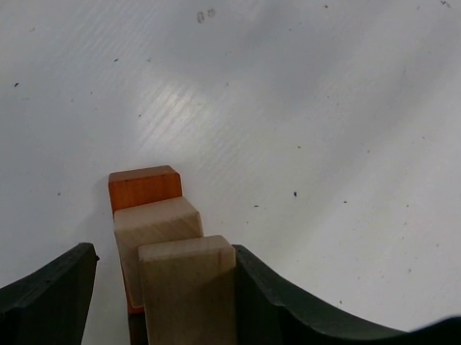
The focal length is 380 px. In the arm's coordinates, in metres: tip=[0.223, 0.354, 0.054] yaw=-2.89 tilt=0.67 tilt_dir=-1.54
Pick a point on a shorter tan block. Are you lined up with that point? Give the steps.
Shorter tan block: at (155, 224)
Spot straight below the gripper: (160, 252)
Gap right in the picture ≈ -0.003 m
Gap up in the picture ≈ 0.015 m
Picture right, in the arm's axes = (cos(yaw), sin(yaw)) = (cos(-2.89), sin(-2.89)) = (-0.969, -0.249)
Picture up, in the arm's axes = (-sin(yaw), cos(yaw)) = (0.249, -0.969)
Move = gap right · picture right + gap up · picture up = -0.003 · (-0.969, -0.249) + 0.015 · (0.249, -0.969) = (0.007, -0.014) m
Target = tip + move = (0.223, 0.354) + (0.007, -0.014) = (0.230, 0.340) m
Length of the move = √(0.007² + (-0.014)²) = 0.016 m
Lined up (within 0.02 m)? 0.016 < 0.02, so yes
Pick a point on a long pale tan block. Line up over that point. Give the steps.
Long pale tan block: at (186, 332)
Spot straight below the gripper: (160, 252)
Gap right in the picture ≈ 0.004 m
Gap up in the picture ≈ -0.017 m
Picture right, in the arm's axes = (cos(yaw), sin(yaw)) = (cos(-2.89), sin(-2.89)) = (-0.969, -0.249)
Picture up, in the arm's axes = (-sin(yaw), cos(yaw)) = (0.249, -0.969)
Move = gap right · picture right + gap up · picture up = 0.004 · (-0.969, -0.249) + (-0.017) · (0.249, -0.969) = (-0.008, 0.015) m
Target = tip + move = (0.223, 0.354) + (-0.008, 0.015) = (0.215, 0.369) m
Length of the move = √((-0.008)² + 0.015²) = 0.017 m
Lined up before moving (within 0.02 m)? 0.017 < 0.02, so yes
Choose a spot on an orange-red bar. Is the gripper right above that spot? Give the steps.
Orange-red bar: at (143, 186)
Spot straight below the gripper: (160, 252)
Gap right in the picture ≈ -0.005 m
Gap up in the picture ≈ 0.025 m
Picture right, in the arm's axes = (cos(yaw), sin(yaw)) = (cos(-2.89), sin(-2.89)) = (-0.969, -0.249)
Picture up, in the arm's axes = (-sin(yaw), cos(yaw)) = (0.249, -0.969)
Move = gap right · picture right + gap up · picture up = -0.005 · (-0.969, -0.249) + 0.025 · (0.249, -0.969) = (0.011, -0.023) m
Target = tip + move = (0.223, 0.354) + (0.011, -0.023) = (0.234, 0.331) m
Length of the move = √(0.011² + (-0.023)²) = 0.025 m
Lined up (within 0.02 m)? 0.025 ≥ 0.02, so no
